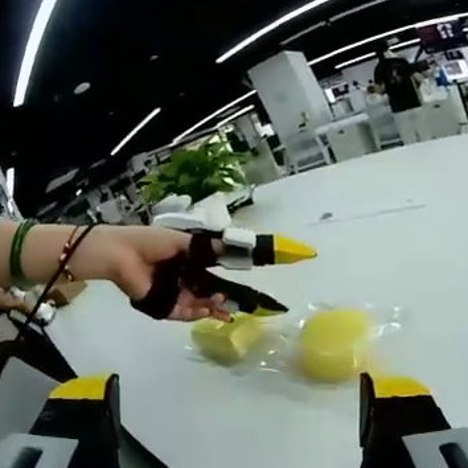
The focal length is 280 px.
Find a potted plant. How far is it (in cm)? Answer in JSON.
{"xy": [197, 172], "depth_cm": 89.5}
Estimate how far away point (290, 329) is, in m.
0.362
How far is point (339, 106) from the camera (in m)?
5.024
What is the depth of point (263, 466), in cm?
19.9
